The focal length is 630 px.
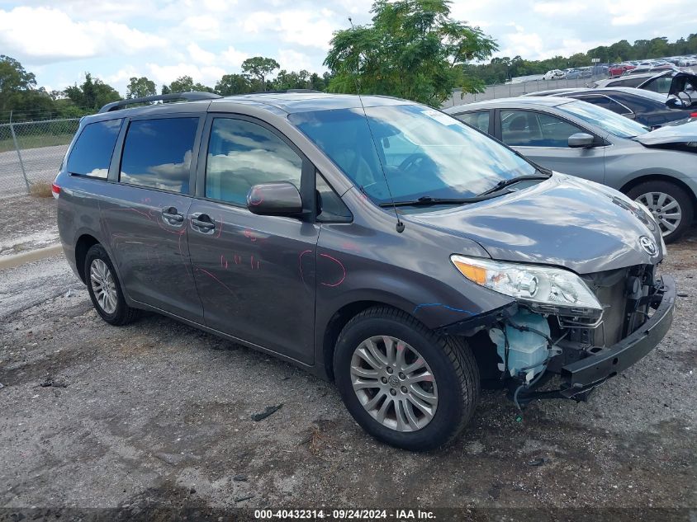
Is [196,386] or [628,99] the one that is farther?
[628,99]

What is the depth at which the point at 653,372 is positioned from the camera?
157 inches

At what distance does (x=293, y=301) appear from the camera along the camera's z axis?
3.66 metres

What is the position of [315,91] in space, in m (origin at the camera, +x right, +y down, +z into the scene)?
(-0.25, -1.27, 4.70)

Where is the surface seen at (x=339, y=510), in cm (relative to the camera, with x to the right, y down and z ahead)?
(-4, 117, 294)

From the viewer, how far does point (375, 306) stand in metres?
3.29

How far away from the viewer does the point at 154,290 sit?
15.8 feet

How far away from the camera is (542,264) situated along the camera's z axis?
2972 millimetres

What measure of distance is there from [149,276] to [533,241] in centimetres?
299

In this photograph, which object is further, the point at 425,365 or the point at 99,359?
the point at 99,359

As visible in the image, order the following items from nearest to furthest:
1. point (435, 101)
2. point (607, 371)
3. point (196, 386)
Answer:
point (607, 371) → point (196, 386) → point (435, 101)

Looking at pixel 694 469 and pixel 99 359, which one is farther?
pixel 99 359

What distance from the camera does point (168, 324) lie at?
5.66 meters

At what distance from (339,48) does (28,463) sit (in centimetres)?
956

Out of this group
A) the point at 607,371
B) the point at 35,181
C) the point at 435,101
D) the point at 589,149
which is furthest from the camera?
the point at 35,181

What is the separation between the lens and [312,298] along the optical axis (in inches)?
139

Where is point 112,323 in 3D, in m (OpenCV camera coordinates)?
(-2.12, 0.57, 5.65)

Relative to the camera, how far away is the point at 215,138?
4.19m

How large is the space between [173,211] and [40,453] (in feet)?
5.69

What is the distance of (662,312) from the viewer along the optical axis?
11.2 feet

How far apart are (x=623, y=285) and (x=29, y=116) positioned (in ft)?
135

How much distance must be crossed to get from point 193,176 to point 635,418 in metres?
3.13

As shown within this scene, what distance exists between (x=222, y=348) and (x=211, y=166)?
156 cm
